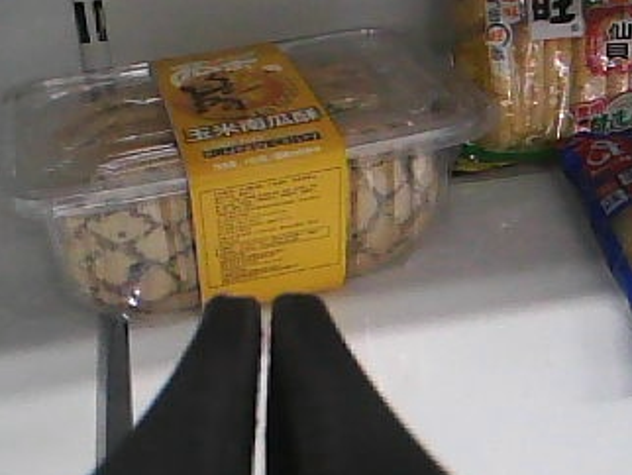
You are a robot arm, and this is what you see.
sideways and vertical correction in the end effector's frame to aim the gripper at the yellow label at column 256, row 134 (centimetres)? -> It's 0.4 cm to the left and 10.0 cm down.
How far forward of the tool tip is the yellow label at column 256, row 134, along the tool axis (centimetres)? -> The yellow label at column 256, row 134: 32.5 cm.
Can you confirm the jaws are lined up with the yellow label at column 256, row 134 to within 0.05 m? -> no
